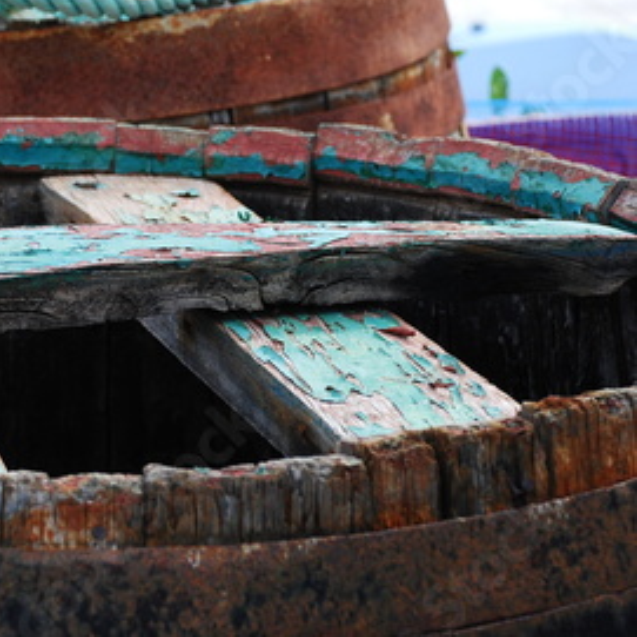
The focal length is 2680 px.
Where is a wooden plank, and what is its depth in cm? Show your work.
Location: (292, 346)
Edges: (43, 182), (508, 417)
Apparent size = sqrt((508 - 43)**2 + (417 - 182)**2) = 521 px
Real size ~ 24.5 cm
Distance = focal length * real size / apparent size = 2680 * 24.5 / 521 = 126.0 cm
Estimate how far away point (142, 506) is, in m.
1.069
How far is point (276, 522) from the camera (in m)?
1.075
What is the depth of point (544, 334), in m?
1.473
